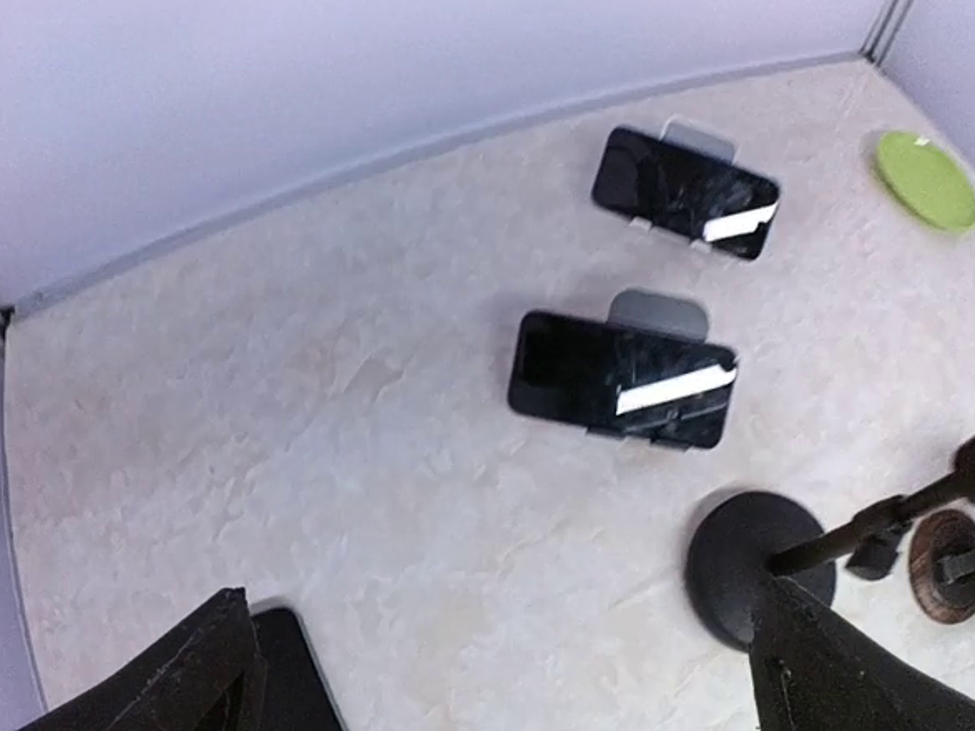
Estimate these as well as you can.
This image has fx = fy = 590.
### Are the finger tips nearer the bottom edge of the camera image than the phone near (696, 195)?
Yes.

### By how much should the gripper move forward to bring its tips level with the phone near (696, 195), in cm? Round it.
38 cm from the fingertips.

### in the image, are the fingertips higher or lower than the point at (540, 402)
In the image, the fingertips appear lower than the point at (540, 402).

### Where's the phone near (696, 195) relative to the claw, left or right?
Right, that's it.

